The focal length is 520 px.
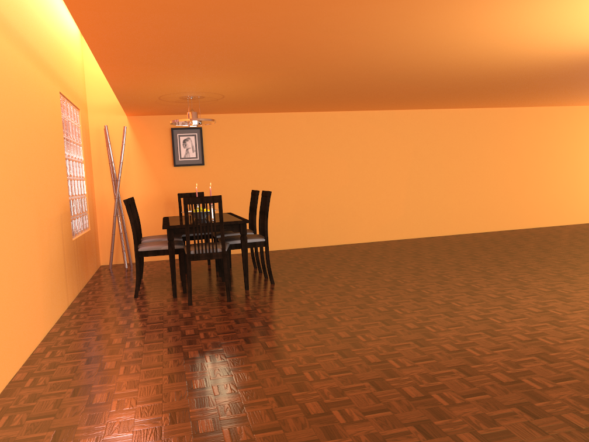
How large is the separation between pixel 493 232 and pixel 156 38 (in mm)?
5680

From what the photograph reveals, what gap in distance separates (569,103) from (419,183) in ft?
7.73

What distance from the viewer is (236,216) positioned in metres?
4.72

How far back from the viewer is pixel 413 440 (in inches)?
68.6

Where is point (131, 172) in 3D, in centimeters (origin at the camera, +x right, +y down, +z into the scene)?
(-191, -56, 606)

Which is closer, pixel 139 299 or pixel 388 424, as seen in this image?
pixel 388 424

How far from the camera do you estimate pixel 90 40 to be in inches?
112

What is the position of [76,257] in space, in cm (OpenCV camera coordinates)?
(-189, 32, 449)

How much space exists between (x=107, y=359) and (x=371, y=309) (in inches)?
65.7

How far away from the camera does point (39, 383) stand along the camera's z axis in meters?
2.44

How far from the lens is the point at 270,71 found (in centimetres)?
395

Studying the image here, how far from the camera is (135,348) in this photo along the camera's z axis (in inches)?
113

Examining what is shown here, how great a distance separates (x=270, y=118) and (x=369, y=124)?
1307mm

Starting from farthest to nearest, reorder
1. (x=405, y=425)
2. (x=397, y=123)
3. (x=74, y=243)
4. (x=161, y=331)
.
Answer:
(x=397, y=123) > (x=74, y=243) > (x=161, y=331) > (x=405, y=425)

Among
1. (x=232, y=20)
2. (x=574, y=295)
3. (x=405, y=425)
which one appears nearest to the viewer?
(x=405, y=425)

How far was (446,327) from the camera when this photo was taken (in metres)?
2.98

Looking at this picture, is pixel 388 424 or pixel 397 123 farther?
pixel 397 123

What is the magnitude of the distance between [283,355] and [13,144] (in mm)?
1860

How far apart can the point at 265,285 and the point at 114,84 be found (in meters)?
2.04

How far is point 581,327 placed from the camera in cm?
285

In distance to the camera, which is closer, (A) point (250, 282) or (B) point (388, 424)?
(B) point (388, 424)

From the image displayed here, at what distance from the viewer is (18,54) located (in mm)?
3096

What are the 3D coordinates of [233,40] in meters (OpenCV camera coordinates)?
(-0.36, -1.05, 3.02)
